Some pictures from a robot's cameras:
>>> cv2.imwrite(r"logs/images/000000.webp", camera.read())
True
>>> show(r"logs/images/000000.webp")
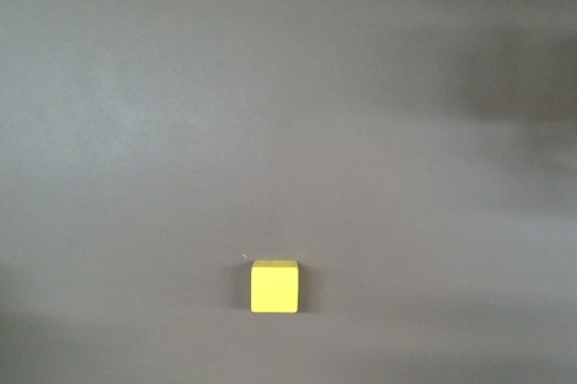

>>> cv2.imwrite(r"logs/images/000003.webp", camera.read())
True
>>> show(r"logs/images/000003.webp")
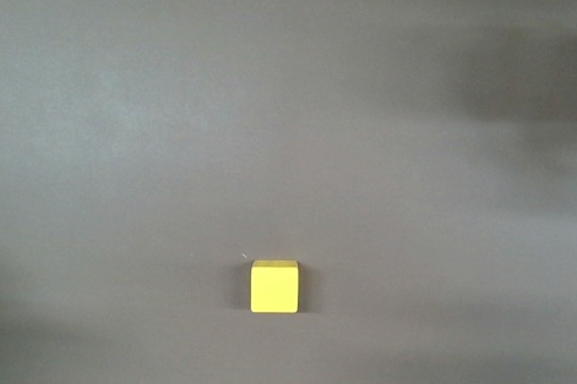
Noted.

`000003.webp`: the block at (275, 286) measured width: 0.05 m
